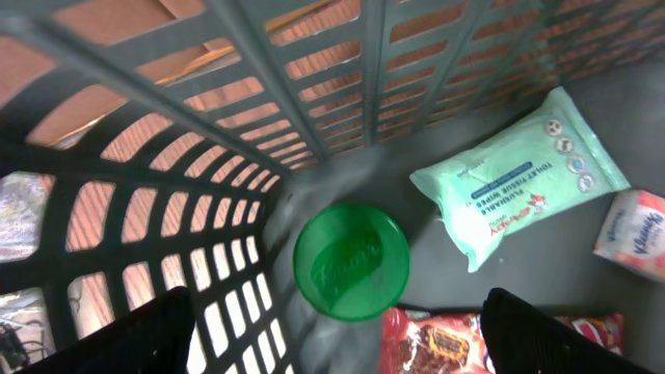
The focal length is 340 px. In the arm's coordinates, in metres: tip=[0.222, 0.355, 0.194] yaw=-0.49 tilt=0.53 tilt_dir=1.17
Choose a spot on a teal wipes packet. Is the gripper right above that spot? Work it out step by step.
Teal wipes packet: pixel (541, 167)
Where the gripper would land: (341, 261)
Offset right in the picture: about 0.140 m
Offset up in the picture: about 0.059 m
Picture right, in the arm's axes = (cos(yaw), sin(yaw)) = (cos(-0.49), sin(-0.49)) = (0.882, -0.471)
Picture up, in the arm's axes = (-sin(yaw), cos(yaw)) = (0.471, 0.882)
Move = offset right * picture right + offset up * picture up = 0.140 * (0.882, -0.471) + 0.059 * (0.471, 0.882) = (0.151, -0.014) m
Target = tip + move = (0.222, 0.355) + (0.151, -0.014) = (0.373, 0.341) m
Length of the move = sqrt(0.151^2 + (-0.014)^2) = 0.152 m
Lined up (within 0.02 m)? 0.152 >= 0.02, so no
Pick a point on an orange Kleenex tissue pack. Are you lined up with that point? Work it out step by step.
Orange Kleenex tissue pack: pixel (631, 239)
Where the gripper would land: (341, 261)
Offset right in the picture: about 0.203 m
Offset up in the picture: about 0.010 m
Picture right, in the arm's axes = (cos(yaw), sin(yaw)) = (cos(-0.49), sin(-0.49)) = (0.882, -0.471)
Picture up, in the arm's axes = (-sin(yaw), cos(yaw)) = (0.471, 0.882)
Move = offset right * picture right + offset up * picture up = 0.203 * (0.882, -0.471) + 0.010 * (0.471, 0.882) = (0.184, -0.087) m
Target = tip + move = (0.222, 0.355) + (0.184, -0.087) = (0.406, 0.268) m
Length of the move = sqrt(0.184^2 + (-0.087)^2) = 0.204 m
Lined up (within 0.02 m)? 0.204 >= 0.02, so no
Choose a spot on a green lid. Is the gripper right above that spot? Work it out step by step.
Green lid: pixel (351, 245)
Where the gripper would land: (341, 261)
Offset right in the picture: about 0.006 m
Offset up in the picture: about 0.009 m
Picture right, in the arm's axes = (cos(yaw), sin(yaw)) = (cos(-0.49), sin(-0.49)) = (0.882, -0.471)
Picture up, in the arm's axes = (-sin(yaw), cos(yaw)) = (0.471, 0.882)
Move = offset right * picture right + offset up * picture up = 0.006 * (0.882, -0.471) + 0.009 * (0.471, 0.882) = (0.010, 0.005) m
Target = tip + move = (0.222, 0.355) + (0.010, 0.005) = (0.232, 0.360) m
Length of the move = sqrt(0.010^2 + 0.005^2) = 0.011 m
Lined up (within 0.02 m)? 0.011 < 0.02, so yes
